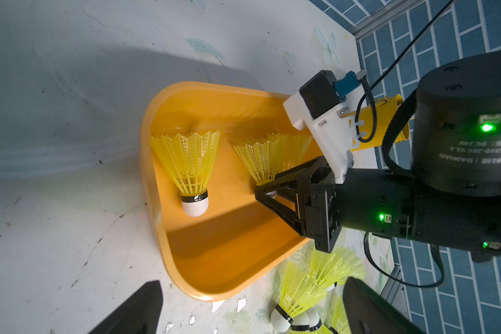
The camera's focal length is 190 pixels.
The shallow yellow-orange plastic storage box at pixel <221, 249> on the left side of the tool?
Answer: yes
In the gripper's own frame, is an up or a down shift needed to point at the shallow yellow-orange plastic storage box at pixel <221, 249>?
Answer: down
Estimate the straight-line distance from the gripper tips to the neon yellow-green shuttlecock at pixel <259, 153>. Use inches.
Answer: approx. 5.9 in
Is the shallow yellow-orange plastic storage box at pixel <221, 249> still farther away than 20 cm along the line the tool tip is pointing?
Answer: no
